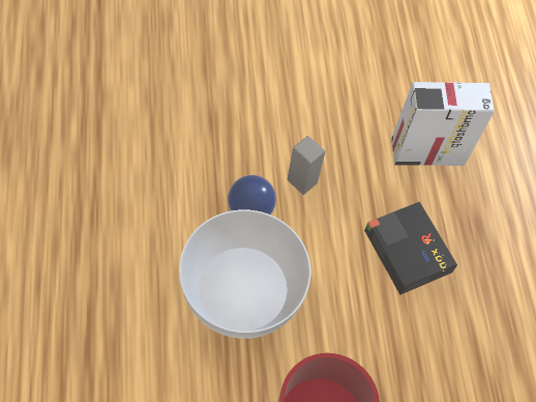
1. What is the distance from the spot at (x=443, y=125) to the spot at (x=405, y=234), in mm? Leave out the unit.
93
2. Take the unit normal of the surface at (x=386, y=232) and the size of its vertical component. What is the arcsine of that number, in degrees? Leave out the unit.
90
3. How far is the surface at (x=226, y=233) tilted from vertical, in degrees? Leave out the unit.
24
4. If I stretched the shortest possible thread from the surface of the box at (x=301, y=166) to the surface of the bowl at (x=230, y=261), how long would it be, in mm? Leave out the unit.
52
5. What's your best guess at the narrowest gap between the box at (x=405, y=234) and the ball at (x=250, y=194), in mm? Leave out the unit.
77
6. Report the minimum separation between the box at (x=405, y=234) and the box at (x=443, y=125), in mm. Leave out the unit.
44
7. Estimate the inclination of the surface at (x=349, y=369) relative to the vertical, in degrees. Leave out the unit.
1
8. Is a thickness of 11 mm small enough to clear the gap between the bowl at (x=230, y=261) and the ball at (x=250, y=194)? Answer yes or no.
No
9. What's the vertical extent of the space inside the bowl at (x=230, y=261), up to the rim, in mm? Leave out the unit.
40
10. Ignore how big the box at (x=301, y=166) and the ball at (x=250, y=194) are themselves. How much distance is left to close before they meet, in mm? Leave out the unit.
23
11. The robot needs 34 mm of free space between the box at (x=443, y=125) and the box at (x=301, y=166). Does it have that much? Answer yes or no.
Yes
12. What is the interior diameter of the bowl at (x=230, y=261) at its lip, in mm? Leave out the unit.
96
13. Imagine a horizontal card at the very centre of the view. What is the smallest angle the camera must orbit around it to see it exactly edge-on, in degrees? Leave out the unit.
63
